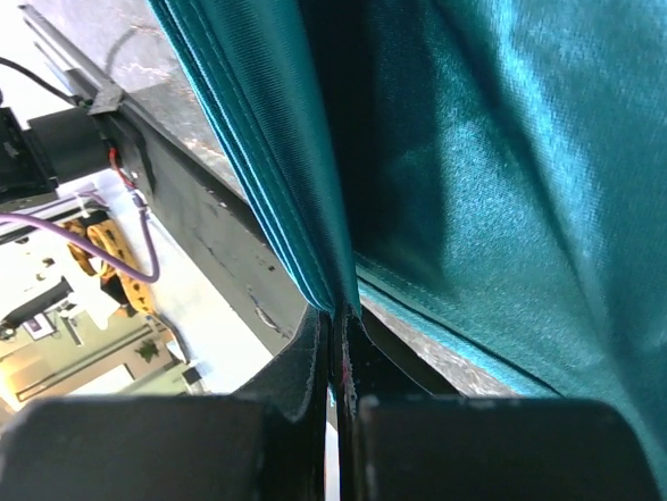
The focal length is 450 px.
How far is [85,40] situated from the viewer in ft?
1.259

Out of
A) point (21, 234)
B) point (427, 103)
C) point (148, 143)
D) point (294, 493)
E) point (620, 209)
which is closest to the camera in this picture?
point (294, 493)

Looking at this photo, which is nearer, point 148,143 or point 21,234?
point 148,143

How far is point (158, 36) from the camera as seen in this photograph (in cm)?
24.6

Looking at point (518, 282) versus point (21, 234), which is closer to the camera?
point (518, 282)

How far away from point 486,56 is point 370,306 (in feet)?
0.384

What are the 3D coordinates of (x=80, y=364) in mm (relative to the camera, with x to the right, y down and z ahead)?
(-2463, 1105, 4321)

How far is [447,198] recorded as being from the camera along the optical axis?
12.6 cm

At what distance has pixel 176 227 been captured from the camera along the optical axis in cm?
40.3

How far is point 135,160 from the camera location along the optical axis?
39.1 cm

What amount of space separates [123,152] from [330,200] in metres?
0.351

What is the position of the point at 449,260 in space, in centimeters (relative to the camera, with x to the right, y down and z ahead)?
(3.6, 0.3, 13.7)

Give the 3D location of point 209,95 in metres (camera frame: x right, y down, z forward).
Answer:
(-0.033, -0.041, 0.118)

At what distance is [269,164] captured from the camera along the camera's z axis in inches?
4.73

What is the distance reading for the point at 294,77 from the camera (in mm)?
116

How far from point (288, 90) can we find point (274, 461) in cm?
9.8

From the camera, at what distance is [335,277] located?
0.134 meters

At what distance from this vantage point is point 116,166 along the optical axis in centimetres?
42.9

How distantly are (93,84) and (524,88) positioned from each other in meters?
0.455

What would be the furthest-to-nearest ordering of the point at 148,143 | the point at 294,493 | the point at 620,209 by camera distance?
1. the point at 148,143
2. the point at 620,209
3. the point at 294,493

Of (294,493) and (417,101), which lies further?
(417,101)

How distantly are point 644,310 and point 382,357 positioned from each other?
0.187ft

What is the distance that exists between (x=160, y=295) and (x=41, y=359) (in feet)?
13.352
